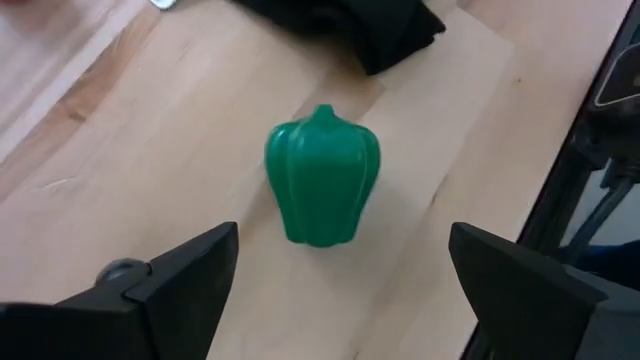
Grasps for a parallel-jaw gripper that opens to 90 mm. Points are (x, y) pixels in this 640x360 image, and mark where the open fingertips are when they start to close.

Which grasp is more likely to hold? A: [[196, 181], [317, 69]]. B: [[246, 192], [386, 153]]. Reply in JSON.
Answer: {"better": "B", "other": "slips"}

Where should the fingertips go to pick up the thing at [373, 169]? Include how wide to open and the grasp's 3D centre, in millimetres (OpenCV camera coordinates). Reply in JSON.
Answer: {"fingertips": [[248, 201], [390, 161]], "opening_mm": 68, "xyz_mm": [0, -1, 149]}

